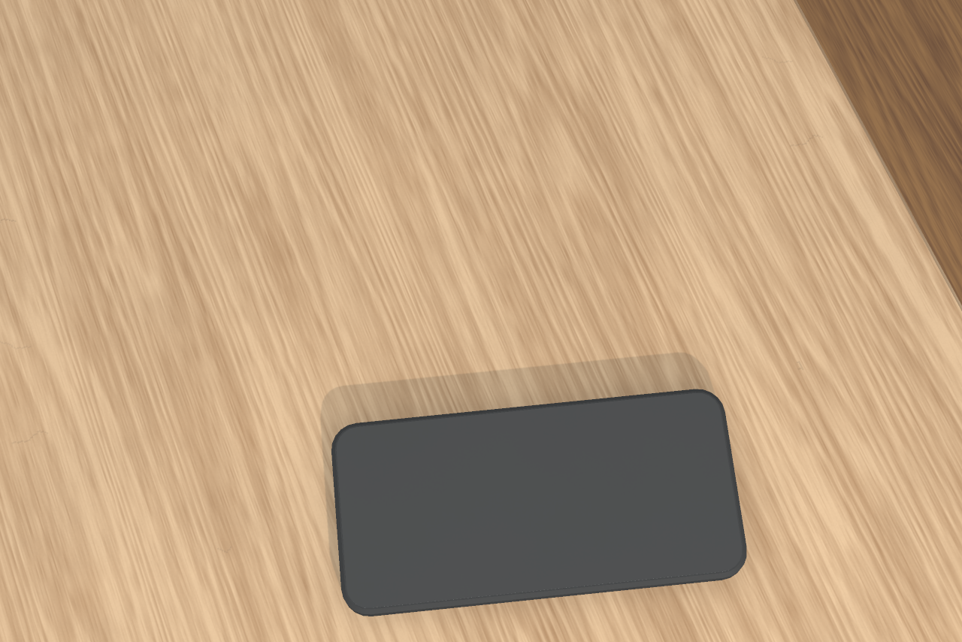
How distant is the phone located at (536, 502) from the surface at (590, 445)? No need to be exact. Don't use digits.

Three centimetres.

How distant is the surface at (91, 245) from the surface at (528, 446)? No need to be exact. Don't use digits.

Nineteen centimetres.

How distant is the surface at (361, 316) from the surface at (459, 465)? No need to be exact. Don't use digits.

Seven centimetres.

